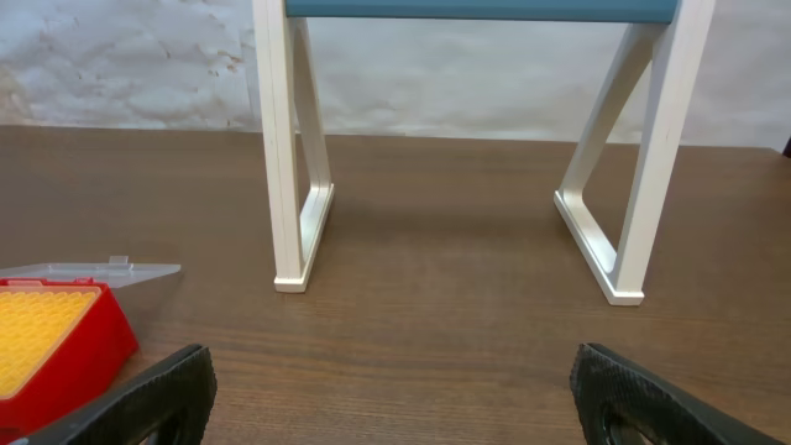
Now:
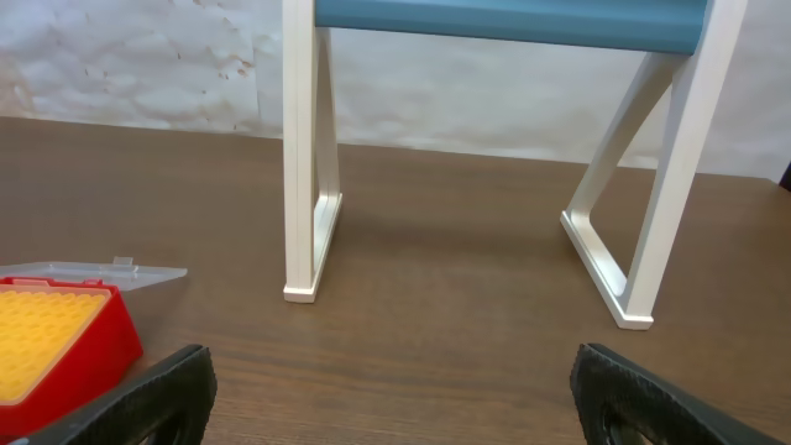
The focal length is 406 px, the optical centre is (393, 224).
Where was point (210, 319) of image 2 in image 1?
[204, 312]
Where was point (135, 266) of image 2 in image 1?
[130, 264]
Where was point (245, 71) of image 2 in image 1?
[234, 66]
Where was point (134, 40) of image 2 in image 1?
[123, 41]
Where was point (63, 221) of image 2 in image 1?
[62, 224]
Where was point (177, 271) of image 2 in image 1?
[170, 267]
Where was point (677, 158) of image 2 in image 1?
[659, 131]
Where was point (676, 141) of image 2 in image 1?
[657, 113]
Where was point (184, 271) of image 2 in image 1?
[178, 267]
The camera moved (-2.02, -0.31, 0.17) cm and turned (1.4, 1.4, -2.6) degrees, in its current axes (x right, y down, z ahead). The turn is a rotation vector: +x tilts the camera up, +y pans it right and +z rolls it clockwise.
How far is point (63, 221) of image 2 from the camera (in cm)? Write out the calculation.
Same point in image 1: (62, 224)
Lens distortion: small
Corrected for the turn = (62, 224) rotated by (-1.4, -1.4, 2.6) degrees = (45, 218)
Disparity in x = 45 - 63 = -18 px
Pixels from centre = 45 - 393 = -348 px
Depth = (focal length · move right - pixels from centre · move ahead) / disparity = (406 · (-2.02) - (-348) · 0.17) / (-18) = (-820.12 - (-59.16)) / (-18) = -760.96 / (-18) = 42.3 cm
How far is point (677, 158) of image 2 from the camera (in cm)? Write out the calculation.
Same point in image 1: (659, 131)
Lens distortion: small
Corrected for the turn = (659, 131) rotated by (-1.4, -1.4, 2.6) degrees = (647, 154)
Disparity in x = 647 - 677 = -30 px
Pixels from centre = 647 - 393 = 254 px
Depth = (focal length · move right - pixels from centre · move ahead) / disparity = (406 · (-2.02) - 254 · 0.17) / (-30) = (-820.12 - 43.18) / (-30) = -863.3 / (-30) = 28.8 cm
